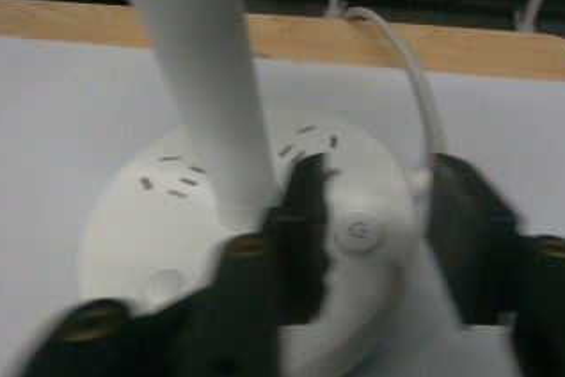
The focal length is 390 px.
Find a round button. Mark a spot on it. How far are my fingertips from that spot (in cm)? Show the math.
Where the fingertips would meet: pixel (370, 196), depth ≈ 11.2 cm
Round button: pixel (358, 230), depth ≈ 12.9 cm
Ahead = object depth - fingertip depth = 12.9 - 11.2 = 1.7 cm
Right of the fingertips ≈ -0.3 cm
Down from the fingertips ≈ 1.3 cm
Total distance = √(ahead² + right² + down²) = √(1.7² + (-0.3)² + 1.3²) = 2.2 cm
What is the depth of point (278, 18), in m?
0.334
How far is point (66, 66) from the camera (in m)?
0.252
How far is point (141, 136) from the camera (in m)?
0.206
